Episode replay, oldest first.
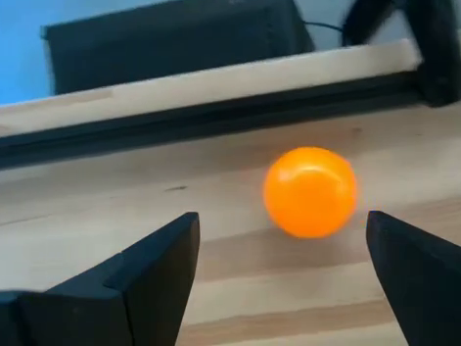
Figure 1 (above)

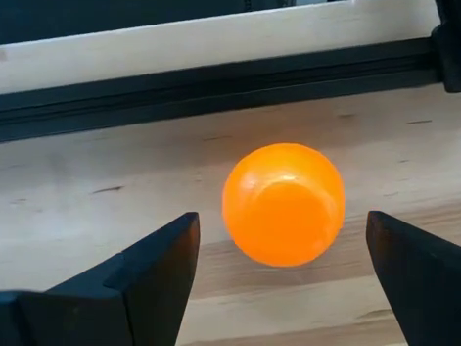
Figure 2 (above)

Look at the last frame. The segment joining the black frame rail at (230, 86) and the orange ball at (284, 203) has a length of 6.0cm.
